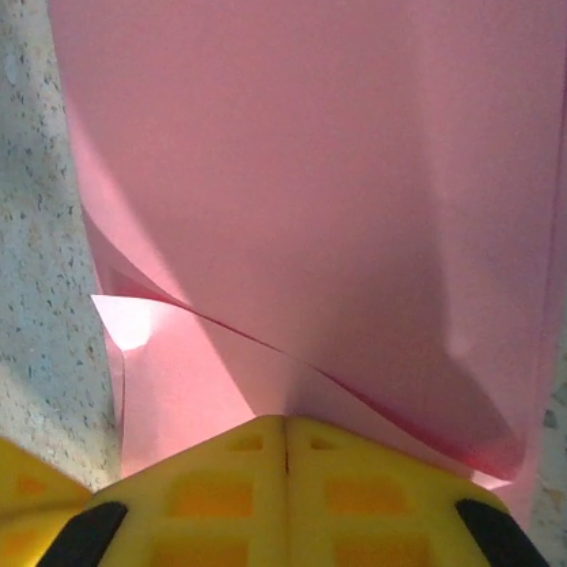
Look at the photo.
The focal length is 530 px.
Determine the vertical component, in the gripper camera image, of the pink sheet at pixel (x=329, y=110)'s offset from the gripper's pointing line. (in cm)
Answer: up by 5.6 centimeters
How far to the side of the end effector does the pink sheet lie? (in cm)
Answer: right by 0.5 centimeters
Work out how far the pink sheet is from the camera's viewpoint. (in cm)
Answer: ~7.5 centimeters
